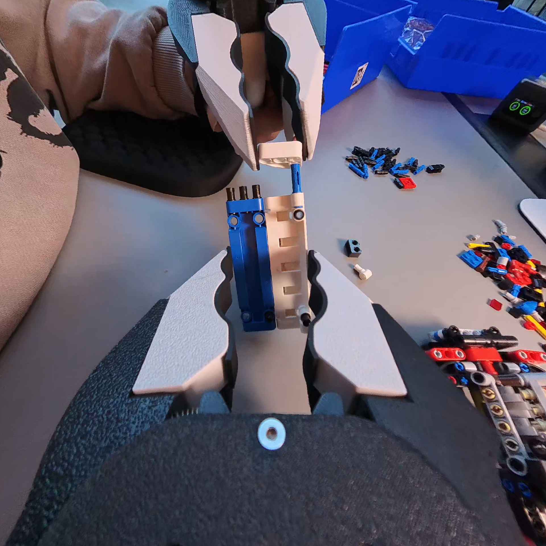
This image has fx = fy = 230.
### depth check: pixel column 336, row 347 vs pixel column 49, row 194, which is farther
pixel column 49, row 194

### Estimate the camera's range to pixel column 67, row 379. Give it in mm. Just the number.
143

### Is pixel column 420, row 205 or pixel column 13, row 86 the nearer one?
pixel column 13, row 86

### How far does the camera sit from pixel column 241, row 105 (mm)? Just the number.
117

### Please tell me the depth of pixel column 67, row 45 as seen from the camera. Give it in mm. Just the number.
216

### Can you measure pixel column 241, row 105 to pixel column 67, row 379 (mm)? Just the number.
190

